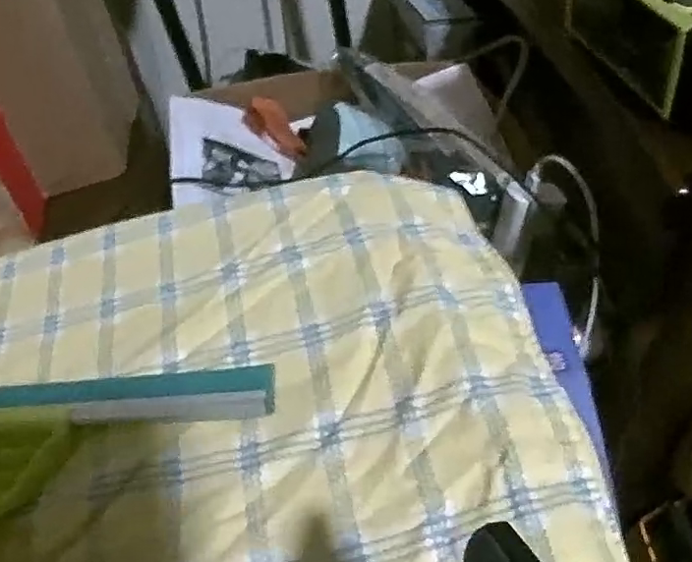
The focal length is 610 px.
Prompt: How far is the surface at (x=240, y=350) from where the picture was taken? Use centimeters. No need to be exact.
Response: 24 centimeters

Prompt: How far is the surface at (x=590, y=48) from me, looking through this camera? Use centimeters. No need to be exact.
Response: 43 centimeters

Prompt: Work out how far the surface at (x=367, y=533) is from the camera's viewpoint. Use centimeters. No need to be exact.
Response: 18 centimeters

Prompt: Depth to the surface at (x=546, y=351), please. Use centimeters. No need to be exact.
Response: 24 centimeters

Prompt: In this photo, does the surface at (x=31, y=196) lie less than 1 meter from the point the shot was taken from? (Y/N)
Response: Y

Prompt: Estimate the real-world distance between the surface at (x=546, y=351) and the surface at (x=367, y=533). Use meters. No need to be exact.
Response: 0.11 meters

